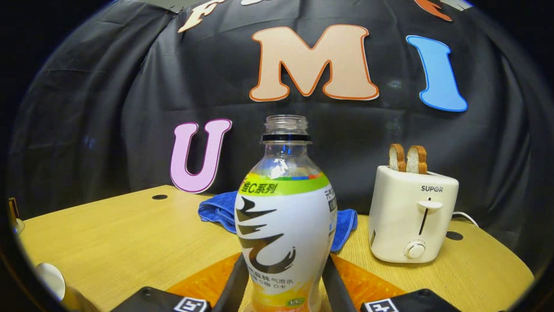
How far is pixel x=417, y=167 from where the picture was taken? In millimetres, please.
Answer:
About 269 mm.
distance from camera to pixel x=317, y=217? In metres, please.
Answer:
About 0.094 m from the camera.
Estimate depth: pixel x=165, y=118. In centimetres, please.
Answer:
Maybe 74.1 cm.
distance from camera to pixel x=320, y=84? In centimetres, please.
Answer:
Close to 48.8 cm.
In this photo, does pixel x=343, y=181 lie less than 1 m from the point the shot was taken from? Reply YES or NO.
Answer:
YES.
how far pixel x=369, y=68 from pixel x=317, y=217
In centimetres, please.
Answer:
Roughly 53.2 cm.
